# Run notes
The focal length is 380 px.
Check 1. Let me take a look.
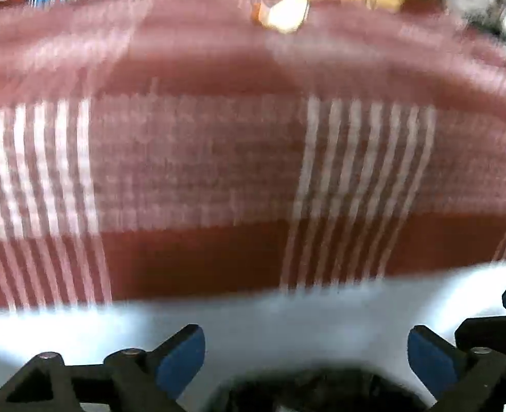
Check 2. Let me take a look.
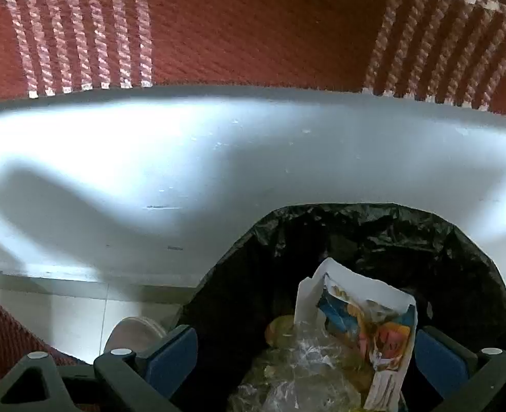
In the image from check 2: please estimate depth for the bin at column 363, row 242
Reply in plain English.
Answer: It's roughly 12.3 inches from the lens.
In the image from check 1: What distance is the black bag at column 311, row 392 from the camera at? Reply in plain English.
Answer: About 13.4 inches.
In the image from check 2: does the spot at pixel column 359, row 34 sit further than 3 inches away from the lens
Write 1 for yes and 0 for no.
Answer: 1
